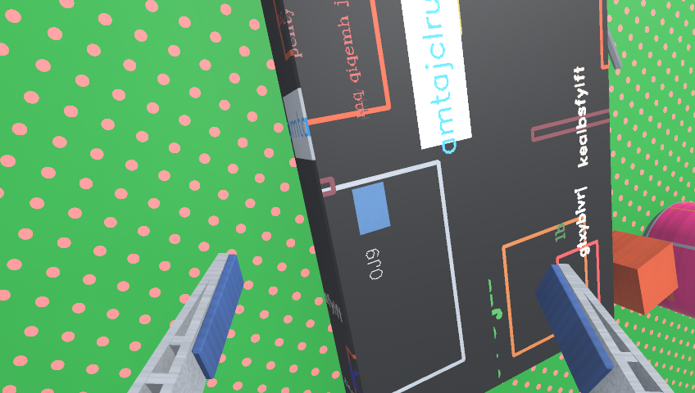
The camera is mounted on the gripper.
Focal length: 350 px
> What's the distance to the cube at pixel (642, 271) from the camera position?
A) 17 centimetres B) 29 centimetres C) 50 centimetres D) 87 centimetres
A
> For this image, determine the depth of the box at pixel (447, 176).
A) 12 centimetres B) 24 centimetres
A
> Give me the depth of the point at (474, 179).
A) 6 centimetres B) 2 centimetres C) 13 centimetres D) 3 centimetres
C
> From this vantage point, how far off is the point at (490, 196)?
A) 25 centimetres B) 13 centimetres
B
